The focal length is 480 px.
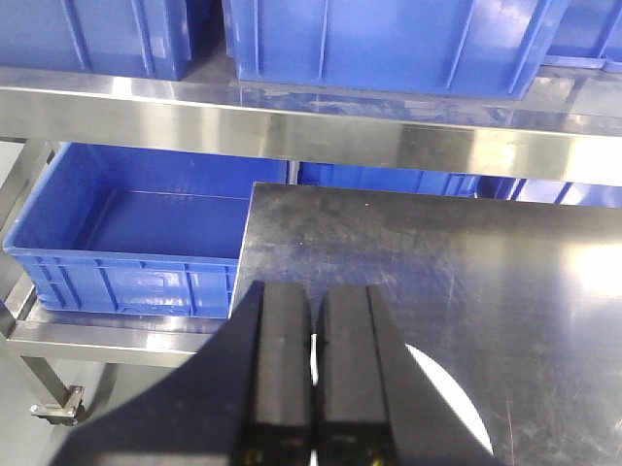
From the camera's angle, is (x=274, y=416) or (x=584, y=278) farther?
(x=584, y=278)

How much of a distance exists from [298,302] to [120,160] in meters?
0.996

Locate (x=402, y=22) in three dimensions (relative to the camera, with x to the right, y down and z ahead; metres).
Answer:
(0.098, -0.176, 0.459)

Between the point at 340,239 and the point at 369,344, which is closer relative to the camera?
the point at 369,344

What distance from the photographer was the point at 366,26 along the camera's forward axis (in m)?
0.460

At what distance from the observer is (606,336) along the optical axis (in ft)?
1.387

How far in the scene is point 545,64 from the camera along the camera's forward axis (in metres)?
0.591

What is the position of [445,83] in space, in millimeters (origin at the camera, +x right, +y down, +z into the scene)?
(152, -130, 505)

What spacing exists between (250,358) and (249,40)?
43.2 cm

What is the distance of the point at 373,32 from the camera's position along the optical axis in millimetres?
464

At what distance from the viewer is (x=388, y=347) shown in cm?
9.2

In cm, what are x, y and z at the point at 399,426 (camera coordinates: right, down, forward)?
(1.5, 3.1, 7.0)

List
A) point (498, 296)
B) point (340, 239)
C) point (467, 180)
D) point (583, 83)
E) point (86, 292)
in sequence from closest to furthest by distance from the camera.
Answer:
point (498, 296) < point (340, 239) < point (583, 83) < point (86, 292) < point (467, 180)

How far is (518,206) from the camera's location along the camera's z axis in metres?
0.533

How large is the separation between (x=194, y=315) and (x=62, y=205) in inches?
12.80

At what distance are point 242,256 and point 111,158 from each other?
66.5 centimetres

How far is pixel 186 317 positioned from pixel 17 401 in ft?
1.847

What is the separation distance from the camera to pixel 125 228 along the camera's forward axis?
1005 millimetres

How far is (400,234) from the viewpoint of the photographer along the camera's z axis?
49.4 cm

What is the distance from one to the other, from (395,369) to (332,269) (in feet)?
1.228

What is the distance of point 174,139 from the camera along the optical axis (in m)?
0.487

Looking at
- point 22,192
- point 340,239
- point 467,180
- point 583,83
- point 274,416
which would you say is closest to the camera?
point 274,416

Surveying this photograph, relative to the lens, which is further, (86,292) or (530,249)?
(86,292)
